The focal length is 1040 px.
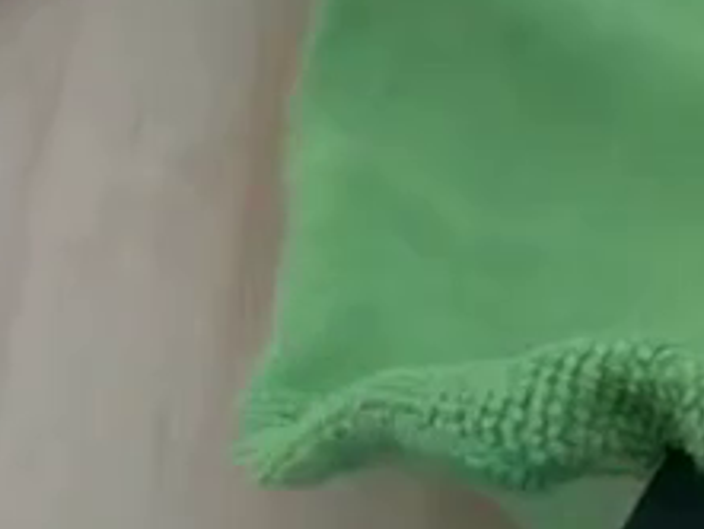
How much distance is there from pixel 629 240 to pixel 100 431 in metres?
0.124

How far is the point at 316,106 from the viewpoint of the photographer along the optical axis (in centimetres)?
26.9

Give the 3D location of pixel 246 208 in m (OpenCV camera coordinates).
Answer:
(-0.023, -0.013, 0.263)

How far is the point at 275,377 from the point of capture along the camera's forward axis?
9.02 inches

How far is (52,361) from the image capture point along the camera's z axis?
9.75 inches

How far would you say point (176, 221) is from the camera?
0.865 feet

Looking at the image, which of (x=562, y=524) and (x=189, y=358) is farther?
(x=189, y=358)

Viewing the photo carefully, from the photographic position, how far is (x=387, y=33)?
27.6 centimetres

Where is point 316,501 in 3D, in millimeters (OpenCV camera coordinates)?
(-7, 50, 224)

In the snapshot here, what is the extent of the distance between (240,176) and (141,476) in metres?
0.077

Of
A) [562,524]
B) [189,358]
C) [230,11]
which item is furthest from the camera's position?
[230,11]

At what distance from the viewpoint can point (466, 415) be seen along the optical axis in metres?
0.121

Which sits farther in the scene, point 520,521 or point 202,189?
point 202,189

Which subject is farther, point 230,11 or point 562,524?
point 230,11

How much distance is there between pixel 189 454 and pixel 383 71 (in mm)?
105

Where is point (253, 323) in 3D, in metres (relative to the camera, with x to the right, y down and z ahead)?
(-0.021, 0.014, 0.247)

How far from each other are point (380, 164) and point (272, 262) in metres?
0.034

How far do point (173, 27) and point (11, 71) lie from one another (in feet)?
0.133

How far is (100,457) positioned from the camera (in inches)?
9.25

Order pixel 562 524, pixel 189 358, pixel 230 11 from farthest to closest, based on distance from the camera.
pixel 230 11
pixel 189 358
pixel 562 524

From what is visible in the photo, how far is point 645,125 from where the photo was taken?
25.4 centimetres

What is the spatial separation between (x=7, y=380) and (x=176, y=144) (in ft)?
0.226

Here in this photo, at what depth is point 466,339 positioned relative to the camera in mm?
231
